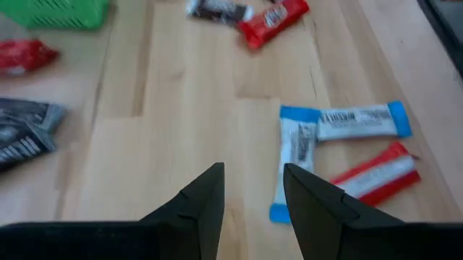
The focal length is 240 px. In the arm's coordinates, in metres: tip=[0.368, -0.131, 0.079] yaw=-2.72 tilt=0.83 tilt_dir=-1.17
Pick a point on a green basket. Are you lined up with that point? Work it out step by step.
Green basket: at (56, 14)
Going straight down, the gripper lands at: (244, 205)
Gap right in the image ≈ -0.189 m
Gap up in the image ≈ 0.184 m
Image right, in the arm's axes = (cos(yaw), sin(yaw)) = (cos(-2.72), sin(-2.72)) = (-0.912, -0.409)
Image up, in the arm's axes = (-sin(yaw), cos(yaw)) = (0.409, -0.912)
Move = gap right · image right + gap up · image up = -0.189 · (-0.912, -0.409) + 0.184 · (0.409, -0.912) = (0.248, -0.091) m
Target = tip + move = (0.368, -0.131) + (0.248, -0.091) = (0.616, -0.222) m
Distance to move = √(0.248² + (-0.091)²) = 0.264 m
Lined up (within 0.02 m)? 0.264 ≥ 0.02, so no
